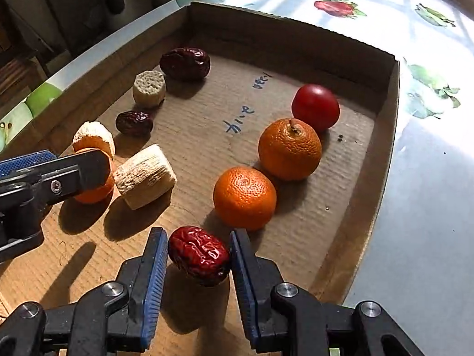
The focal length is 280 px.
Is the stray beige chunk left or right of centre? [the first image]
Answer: left
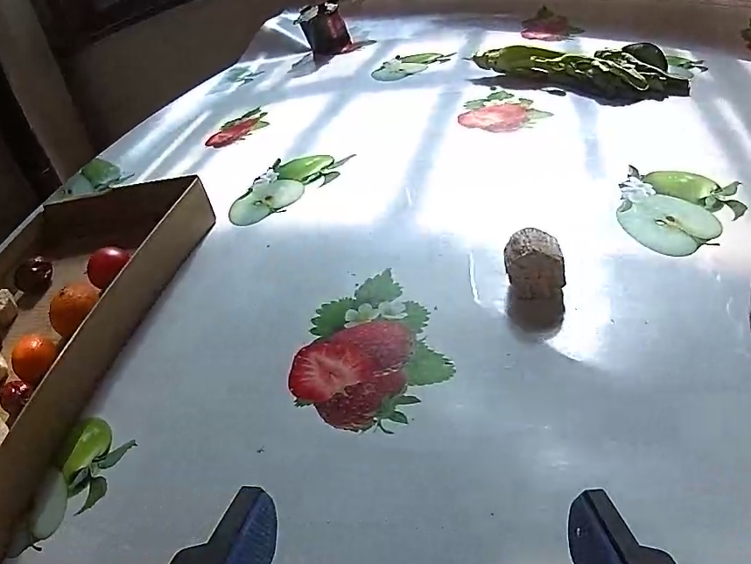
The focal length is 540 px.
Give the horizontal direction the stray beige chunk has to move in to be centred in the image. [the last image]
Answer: left
